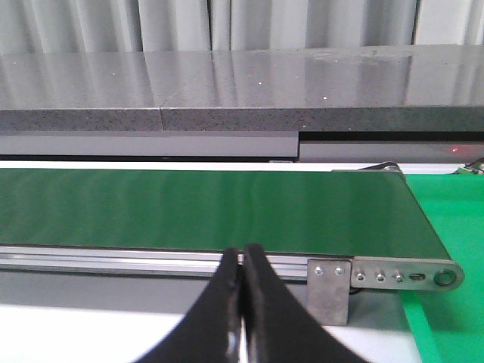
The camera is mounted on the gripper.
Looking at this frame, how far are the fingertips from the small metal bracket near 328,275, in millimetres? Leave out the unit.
194

